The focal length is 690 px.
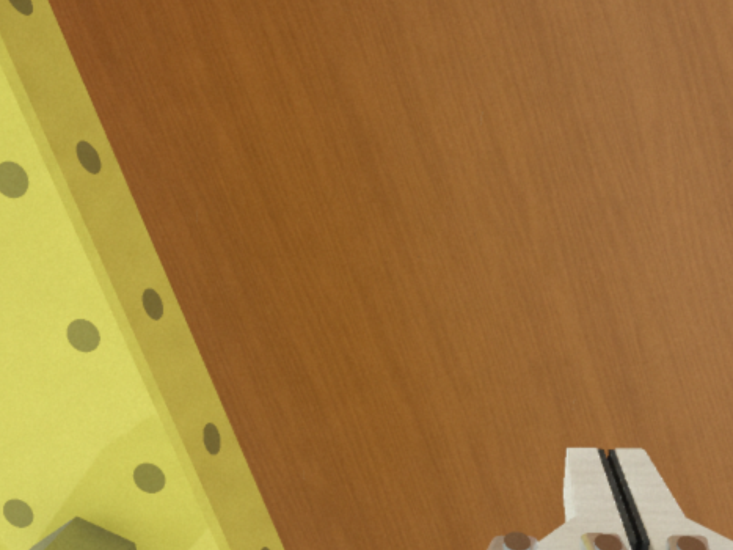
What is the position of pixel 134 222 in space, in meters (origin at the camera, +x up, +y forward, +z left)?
(0.016, 0.205, 0.067)

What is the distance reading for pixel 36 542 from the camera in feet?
0.70

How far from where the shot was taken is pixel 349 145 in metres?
0.86

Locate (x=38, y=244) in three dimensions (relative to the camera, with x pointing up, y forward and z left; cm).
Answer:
(0.8, 18.6, 8.5)

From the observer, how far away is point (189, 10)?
85.0 centimetres

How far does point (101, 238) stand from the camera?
0.618 feet

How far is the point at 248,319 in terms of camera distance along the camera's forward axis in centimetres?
95.1

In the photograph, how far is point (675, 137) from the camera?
2.559ft

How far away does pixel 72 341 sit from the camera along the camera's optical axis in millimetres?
192

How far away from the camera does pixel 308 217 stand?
0.90 meters

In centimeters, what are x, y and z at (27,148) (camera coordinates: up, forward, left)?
(3.2, 17.9, 8.5)

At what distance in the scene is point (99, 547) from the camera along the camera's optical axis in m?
0.20
